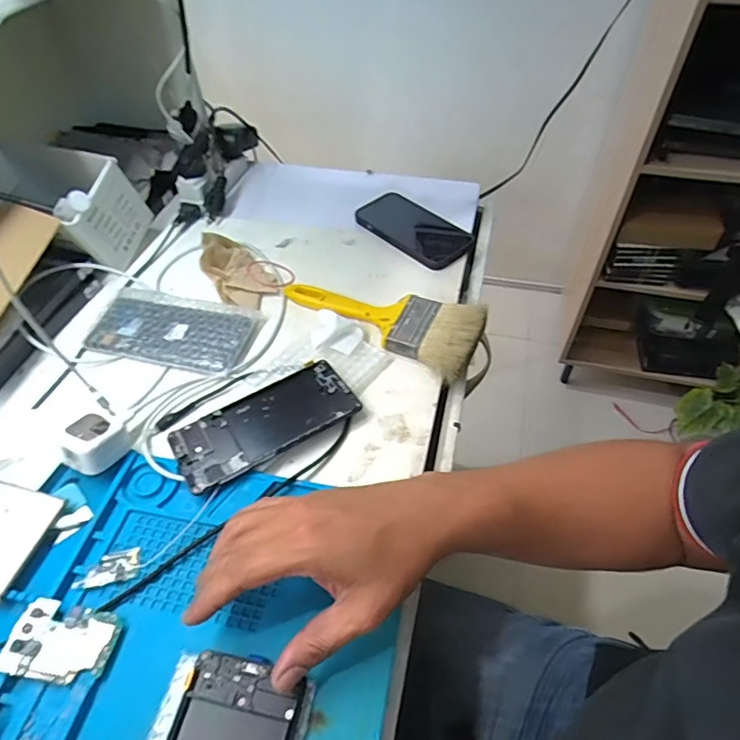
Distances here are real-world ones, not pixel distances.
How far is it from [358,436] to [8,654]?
11.25 inches

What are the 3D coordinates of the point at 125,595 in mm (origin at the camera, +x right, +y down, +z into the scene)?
(-176, 163, 374)

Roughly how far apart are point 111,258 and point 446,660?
0.566 meters

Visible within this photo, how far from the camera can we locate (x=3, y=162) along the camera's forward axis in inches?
24.72

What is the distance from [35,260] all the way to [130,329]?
0.115 metres

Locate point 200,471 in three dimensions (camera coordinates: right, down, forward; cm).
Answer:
(-14.0, 8.4, 42.8)

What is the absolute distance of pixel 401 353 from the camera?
0.516 m

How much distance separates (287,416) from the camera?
1.525ft

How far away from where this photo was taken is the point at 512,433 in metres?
1.323

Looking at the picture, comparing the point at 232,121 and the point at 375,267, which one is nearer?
the point at 375,267

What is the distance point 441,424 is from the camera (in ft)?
1.592

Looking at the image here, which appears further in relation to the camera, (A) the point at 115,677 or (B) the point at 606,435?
(B) the point at 606,435

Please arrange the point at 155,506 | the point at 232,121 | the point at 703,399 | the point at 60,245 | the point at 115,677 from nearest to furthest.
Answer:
the point at 115,677
the point at 155,506
the point at 60,245
the point at 232,121
the point at 703,399

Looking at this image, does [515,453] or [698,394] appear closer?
[698,394]

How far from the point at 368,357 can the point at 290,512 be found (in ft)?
0.694

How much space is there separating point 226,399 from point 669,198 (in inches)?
37.12

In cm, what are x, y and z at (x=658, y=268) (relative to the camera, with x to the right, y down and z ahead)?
(59.1, -20.8, 106.5)

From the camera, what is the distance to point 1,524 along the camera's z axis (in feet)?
1.306

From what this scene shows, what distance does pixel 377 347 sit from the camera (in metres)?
0.523

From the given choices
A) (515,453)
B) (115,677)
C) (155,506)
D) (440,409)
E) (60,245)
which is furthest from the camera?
(515,453)

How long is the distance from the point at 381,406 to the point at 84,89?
69.6 centimetres

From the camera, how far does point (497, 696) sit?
18.72 inches

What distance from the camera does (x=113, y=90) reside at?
790mm
